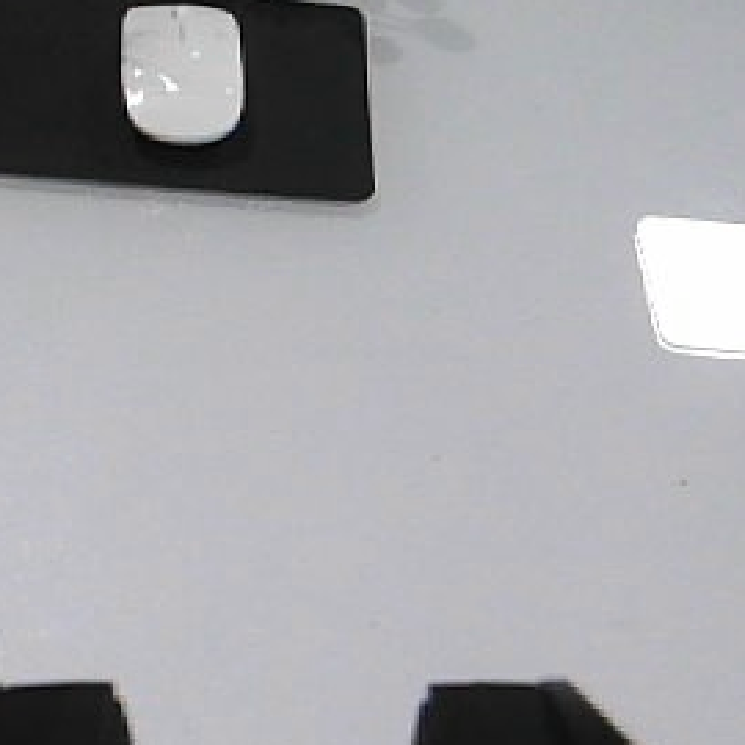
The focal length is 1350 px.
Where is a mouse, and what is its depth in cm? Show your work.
Pixel: (177, 45)
Opposite edges: (122, 74), (241, 74)
Size in pixels = 241 - 122 = 119 px
Actual size ≈ 5.6 cm
Depth = focal length · actual size / size in pixels = 1350 · 5.6 / 119 = 63.5 cm
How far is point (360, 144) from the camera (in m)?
0.66
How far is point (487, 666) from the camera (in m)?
0.47
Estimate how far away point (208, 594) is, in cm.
48.0
